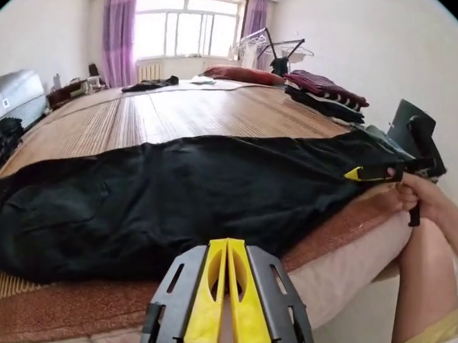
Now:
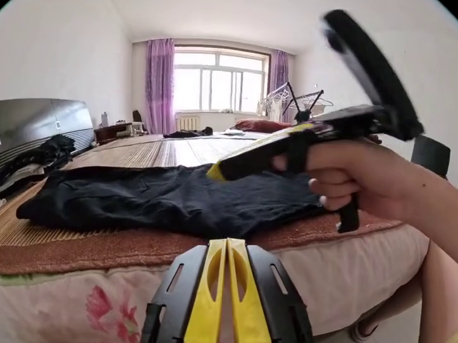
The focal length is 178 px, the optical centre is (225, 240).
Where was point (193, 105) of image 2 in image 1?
[157, 51]
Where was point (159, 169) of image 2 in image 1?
[120, 152]
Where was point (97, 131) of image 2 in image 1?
[49, 95]
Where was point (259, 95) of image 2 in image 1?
[232, 38]
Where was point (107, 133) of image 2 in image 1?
[60, 95]
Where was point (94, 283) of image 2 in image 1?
out of view
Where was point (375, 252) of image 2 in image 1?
[364, 258]
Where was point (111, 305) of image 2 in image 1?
out of view
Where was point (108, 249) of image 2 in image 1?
[81, 308]
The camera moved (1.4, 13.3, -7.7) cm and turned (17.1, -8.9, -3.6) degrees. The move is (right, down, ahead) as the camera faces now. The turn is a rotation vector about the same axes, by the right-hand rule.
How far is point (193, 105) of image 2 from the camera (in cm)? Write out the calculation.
In image 1: (157, 51)
Lens distortion: too large to triangulate
Estimated depth ≈ 465.0 cm
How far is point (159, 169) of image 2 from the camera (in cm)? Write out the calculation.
In image 1: (120, 152)
Lens distortion: too large to triangulate
Estimated depth ≈ 59.4 cm
